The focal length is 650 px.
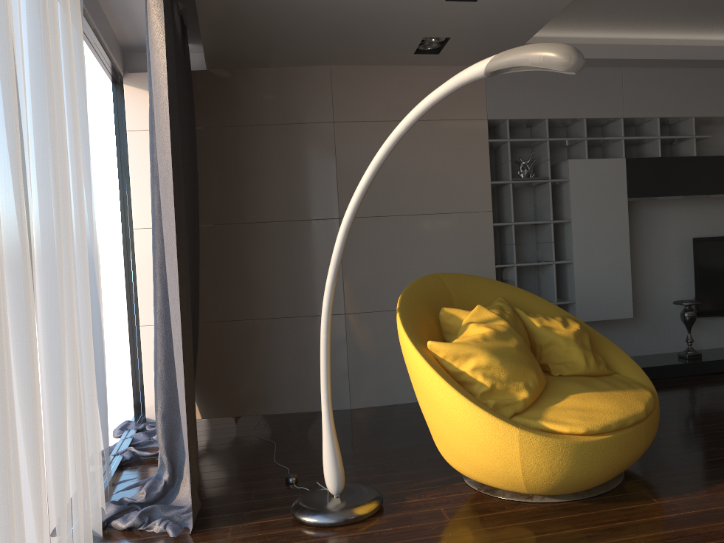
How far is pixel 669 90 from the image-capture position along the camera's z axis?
4.99 meters

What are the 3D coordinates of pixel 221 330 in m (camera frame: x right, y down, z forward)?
(-1.00, 0.43, 4.83)

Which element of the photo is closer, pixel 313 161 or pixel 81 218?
pixel 81 218

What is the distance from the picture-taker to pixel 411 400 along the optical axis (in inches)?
190

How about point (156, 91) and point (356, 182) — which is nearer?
point (156, 91)

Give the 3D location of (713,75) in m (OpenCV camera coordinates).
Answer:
(2.88, -1.61, 5.02)

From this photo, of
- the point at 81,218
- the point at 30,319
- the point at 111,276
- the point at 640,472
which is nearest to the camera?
the point at 30,319

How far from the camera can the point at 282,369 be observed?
15.8ft

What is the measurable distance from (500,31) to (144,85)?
2538 mm

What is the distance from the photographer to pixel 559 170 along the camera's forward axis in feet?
16.8

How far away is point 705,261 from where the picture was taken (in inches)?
209

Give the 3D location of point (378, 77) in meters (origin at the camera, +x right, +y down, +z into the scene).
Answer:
(0.13, -1.42, 4.75)

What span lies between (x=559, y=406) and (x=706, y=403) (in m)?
2.01

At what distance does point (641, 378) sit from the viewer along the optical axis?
10.9 feet

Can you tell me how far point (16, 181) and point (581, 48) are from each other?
4.03m

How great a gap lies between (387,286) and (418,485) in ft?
6.24

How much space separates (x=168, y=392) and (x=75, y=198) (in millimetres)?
987

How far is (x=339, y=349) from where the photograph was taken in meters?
4.78

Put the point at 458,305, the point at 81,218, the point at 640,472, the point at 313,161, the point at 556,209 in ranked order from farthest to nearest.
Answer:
the point at 556,209 → the point at 313,161 → the point at 458,305 → the point at 640,472 → the point at 81,218

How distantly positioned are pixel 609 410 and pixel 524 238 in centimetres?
269

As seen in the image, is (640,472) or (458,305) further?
(458,305)

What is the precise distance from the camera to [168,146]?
2.81m

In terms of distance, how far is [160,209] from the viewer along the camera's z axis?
317 centimetres
